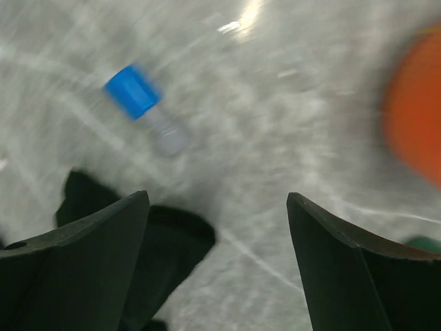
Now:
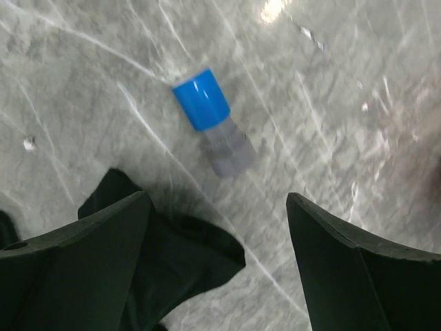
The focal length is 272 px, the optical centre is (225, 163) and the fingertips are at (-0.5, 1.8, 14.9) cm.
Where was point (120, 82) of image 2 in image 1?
[63, 95]
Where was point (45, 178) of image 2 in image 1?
[20, 191]
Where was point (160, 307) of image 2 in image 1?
[148, 297]
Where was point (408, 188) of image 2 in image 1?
[355, 142]
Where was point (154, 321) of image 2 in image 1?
[146, 315]
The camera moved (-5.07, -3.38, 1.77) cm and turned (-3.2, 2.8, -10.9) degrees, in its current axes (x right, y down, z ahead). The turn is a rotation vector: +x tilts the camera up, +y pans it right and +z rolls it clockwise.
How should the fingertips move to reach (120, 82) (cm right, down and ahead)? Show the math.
In image 1: (63, 95)
Lens distortion: small
With the camera's turn undone = (63, 95) rotated by (3.2, -2.8, 10.9) degrees = (59, 44)
Shift in x = 59 - 120 = -61 px
Pixels from centre = 59 - 225 = -166 px
Depth = (focal length × move right - pixels from centre × move ahead) / shift = (272 × (-5.07) - (-166) × 1.77) / (-61) = (-1379.04 - (-293.82)) / (-61) = -1085.22 / (-61) = 17.8 cm
Right of the camera = (x - centre x) × depth / focal length = (120 - 225) × 17.8 / 272 = -6.9 cm
Down from the camera = (y - centre y) × depth / focal length = (82 - 163) × 17.8 / 272 = -5.3 cm
From the fingertips = (right, down, depth) - fingertips = (-6.9, -5.3, 17.8) - (-0.5, 1.8, 14.9) = (-6.4, -7.1, 2.9) cm
Between the fingers? no
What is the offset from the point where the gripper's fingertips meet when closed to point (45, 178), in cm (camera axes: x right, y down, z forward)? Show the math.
In image 1: (20, 191)
Lens distortion: small
With the camera's turn undone = (20, 191) rotated by (3.2, -2.8, 10.9) degrees = (-2, 135)
Shift in x = -2 - 45 = -47 px
Pixels from centre = -2 - 225 = -227 px
Depth = (focal length × move right - pixels from centre × move ahead) / shift = (272 × (-5.07) - (-227) × 1.77) / (-47) = (-1379.04 - (-401.79)) / (-47) = -977.25 / (-47) = 20.8 cm
Right of the camera ≈ -14.0 cm
Down from the camera ≈ 1.1 cm
From the fingertips = (right, down, depth) - fingertips = (-14.0, 1.1, 20.8) - (-0.5, 1.8, 14.9) = (-13.5, -0.7, 5.9) cm
Between the fingers? no
